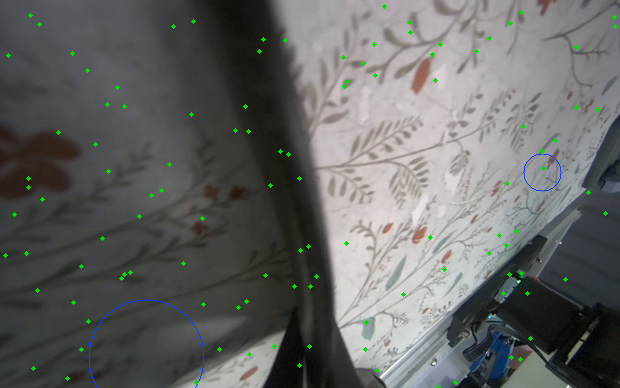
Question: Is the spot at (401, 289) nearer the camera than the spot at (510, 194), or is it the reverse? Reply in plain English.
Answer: the spot at (401, 289)

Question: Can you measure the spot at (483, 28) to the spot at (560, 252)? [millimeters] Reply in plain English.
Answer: Close to 660 millimeters.

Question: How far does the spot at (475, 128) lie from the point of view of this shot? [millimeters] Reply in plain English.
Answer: It's roughly 108 millimeters from the lens.

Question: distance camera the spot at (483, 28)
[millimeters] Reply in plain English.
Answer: About 82 millimeters from the camera.

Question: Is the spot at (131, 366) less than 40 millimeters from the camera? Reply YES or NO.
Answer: NO.

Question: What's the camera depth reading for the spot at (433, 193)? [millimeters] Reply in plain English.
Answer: Depth: 112 millimeters.

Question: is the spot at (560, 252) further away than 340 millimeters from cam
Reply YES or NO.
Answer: YES.

